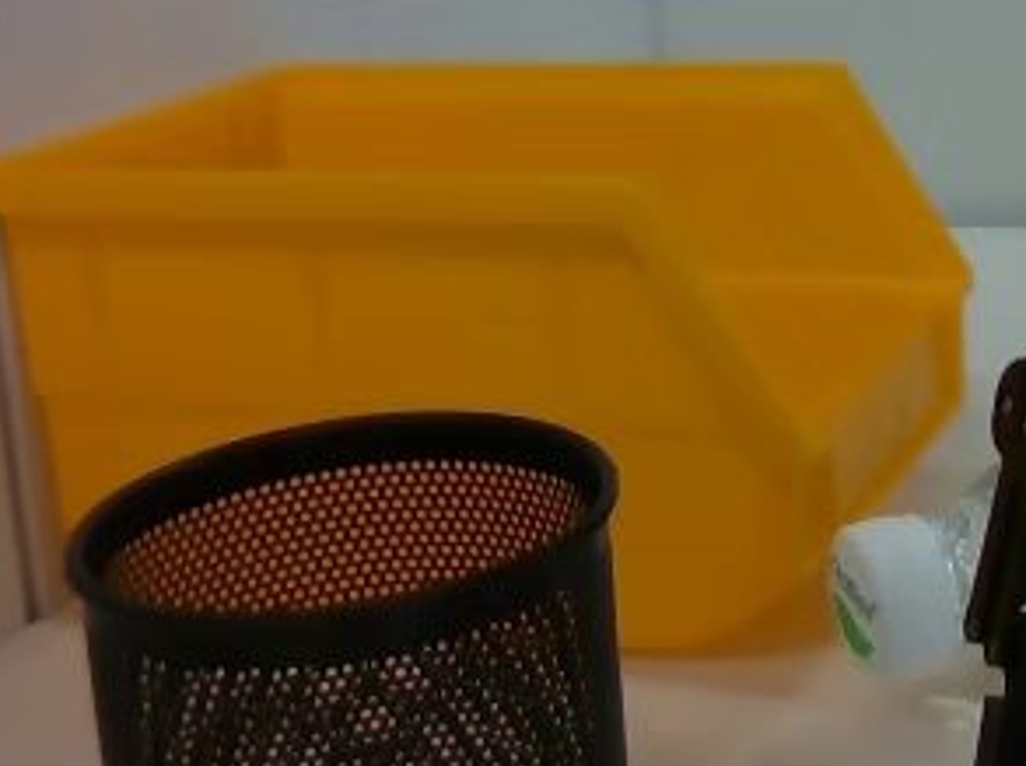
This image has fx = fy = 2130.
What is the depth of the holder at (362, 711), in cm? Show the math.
Physical span ≈ 7.7 cm
Edges: (95, 704), (620, 678)
Apparent span = √((620 − 95)² + (704 − 678)²) = 526 px
Distance from the camera = focal length × physical span / apparent span = 2130 × 7.7 / 526 = 31.2 cm
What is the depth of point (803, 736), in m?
0.464
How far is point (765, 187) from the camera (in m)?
0.594
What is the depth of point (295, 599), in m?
0.369
